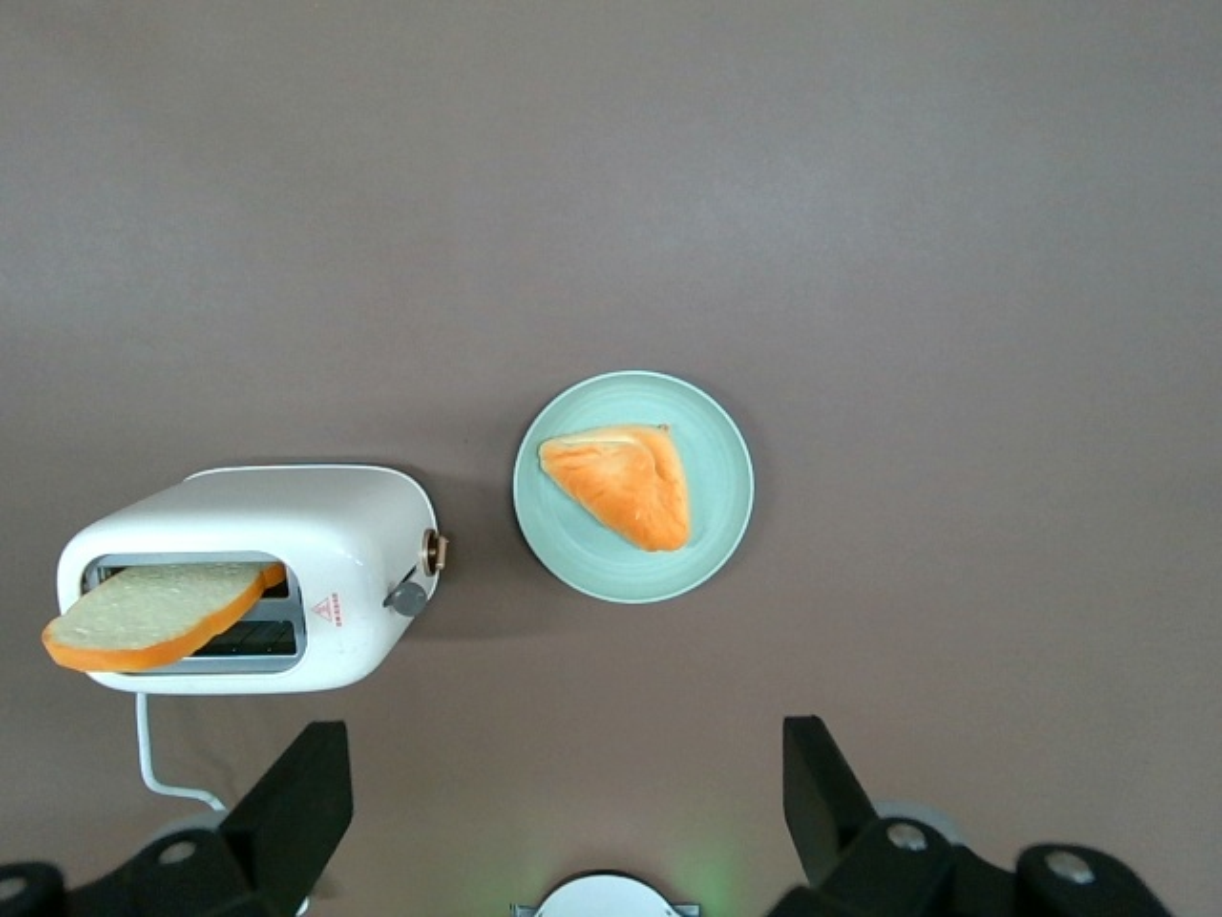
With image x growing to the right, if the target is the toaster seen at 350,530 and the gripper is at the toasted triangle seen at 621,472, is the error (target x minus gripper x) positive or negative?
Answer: negative
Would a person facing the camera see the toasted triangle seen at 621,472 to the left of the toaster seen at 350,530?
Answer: yes
